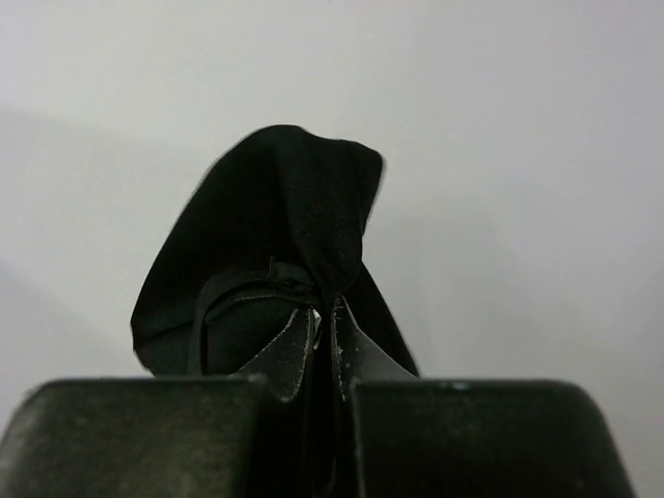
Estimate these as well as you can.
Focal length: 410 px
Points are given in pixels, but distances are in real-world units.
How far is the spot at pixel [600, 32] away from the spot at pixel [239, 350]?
About 35.0 centimetres.

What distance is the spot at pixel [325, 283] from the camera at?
The depth is 13.6 centimetres.

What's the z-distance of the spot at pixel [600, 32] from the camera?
I'd estimate 30.5 centimetres.

